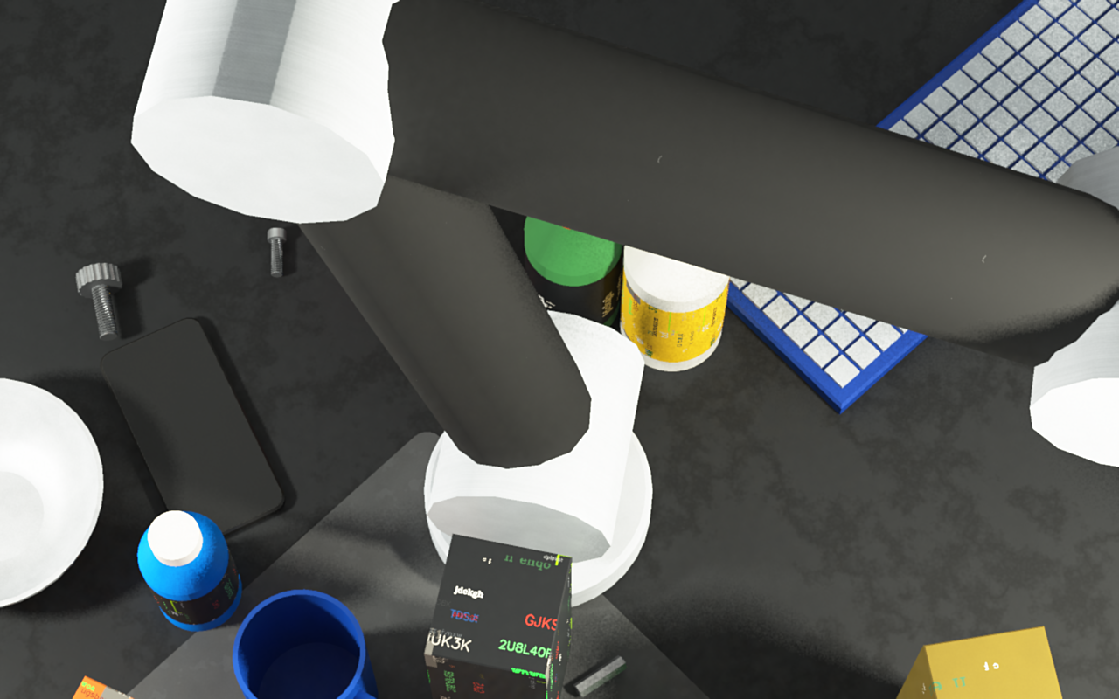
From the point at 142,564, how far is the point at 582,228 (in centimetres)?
49.1

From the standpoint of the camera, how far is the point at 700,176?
1.019 metres

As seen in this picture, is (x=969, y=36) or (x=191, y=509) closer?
(x=191, y=509)

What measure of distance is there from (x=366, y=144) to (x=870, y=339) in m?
0.644

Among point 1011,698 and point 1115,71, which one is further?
point 1115,71

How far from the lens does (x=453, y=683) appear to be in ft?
4.399

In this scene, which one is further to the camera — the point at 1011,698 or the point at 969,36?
the point at 969,36

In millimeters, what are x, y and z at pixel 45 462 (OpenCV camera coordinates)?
(-329, 72, 1522)

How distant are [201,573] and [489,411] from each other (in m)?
0.245

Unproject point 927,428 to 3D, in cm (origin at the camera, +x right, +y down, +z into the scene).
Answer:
(23.8, 5.1, 154.0)

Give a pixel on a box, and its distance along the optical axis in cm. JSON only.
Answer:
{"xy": [500, 623], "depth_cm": 130.1}

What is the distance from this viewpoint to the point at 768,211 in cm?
102.7

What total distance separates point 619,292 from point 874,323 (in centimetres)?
16.8

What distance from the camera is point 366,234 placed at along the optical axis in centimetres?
109.3

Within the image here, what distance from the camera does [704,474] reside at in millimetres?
1528

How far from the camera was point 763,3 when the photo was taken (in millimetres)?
1665

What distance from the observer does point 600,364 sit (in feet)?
4.517

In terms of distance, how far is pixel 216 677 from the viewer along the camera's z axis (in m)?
1.475
